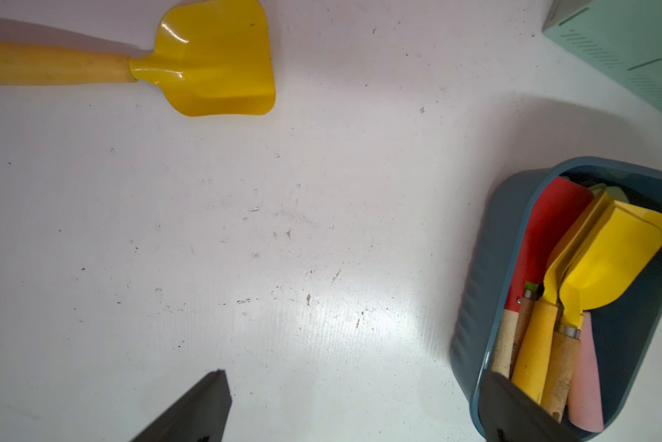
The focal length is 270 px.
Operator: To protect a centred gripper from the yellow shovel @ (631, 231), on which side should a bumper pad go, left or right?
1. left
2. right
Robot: 2
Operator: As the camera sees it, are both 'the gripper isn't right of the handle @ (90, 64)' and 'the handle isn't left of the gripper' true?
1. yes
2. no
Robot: 2
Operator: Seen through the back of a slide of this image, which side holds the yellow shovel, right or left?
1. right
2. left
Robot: 2
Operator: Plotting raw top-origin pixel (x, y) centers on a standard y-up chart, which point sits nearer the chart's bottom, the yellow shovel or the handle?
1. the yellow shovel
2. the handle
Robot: 2
